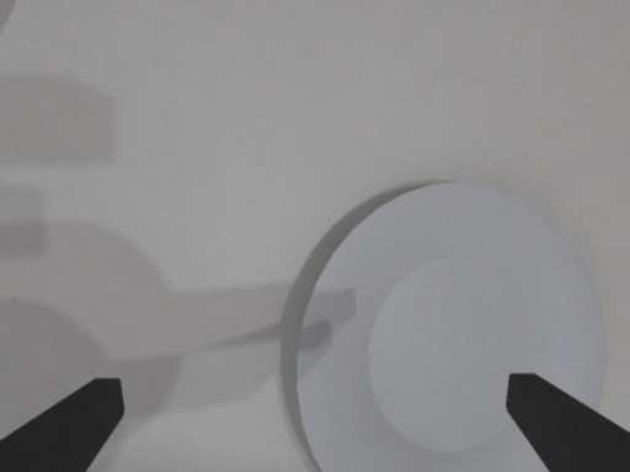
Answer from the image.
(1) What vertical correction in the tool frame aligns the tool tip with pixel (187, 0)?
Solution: 0.130 m up.
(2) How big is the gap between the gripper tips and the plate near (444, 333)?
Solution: 0.111 m.
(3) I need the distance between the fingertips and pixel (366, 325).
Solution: 0.080 m.
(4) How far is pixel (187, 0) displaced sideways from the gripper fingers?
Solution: 0.057 m to the left.
